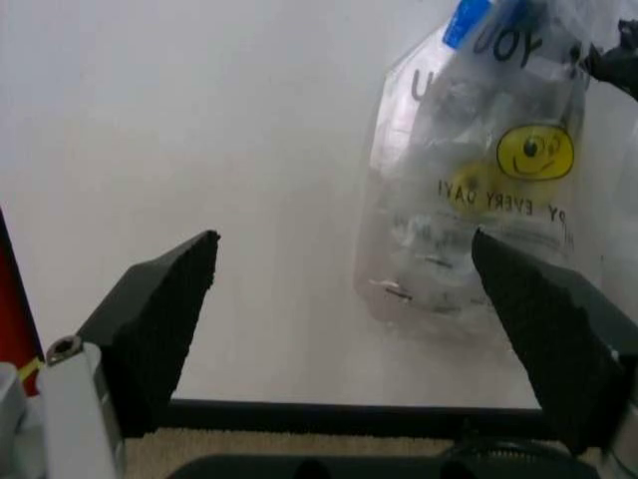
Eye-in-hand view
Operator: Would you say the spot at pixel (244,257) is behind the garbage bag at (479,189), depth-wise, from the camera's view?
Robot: yes
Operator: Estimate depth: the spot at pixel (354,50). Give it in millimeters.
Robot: approximately 440 millimeters
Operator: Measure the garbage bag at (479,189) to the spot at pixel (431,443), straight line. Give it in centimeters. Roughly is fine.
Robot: approximately 37 centimeters
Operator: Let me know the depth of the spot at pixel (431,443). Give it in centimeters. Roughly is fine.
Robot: approximately 60 centimeters
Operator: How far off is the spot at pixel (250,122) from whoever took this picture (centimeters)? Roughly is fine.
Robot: approximately 47 centimeters
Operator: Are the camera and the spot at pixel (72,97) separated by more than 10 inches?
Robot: yes
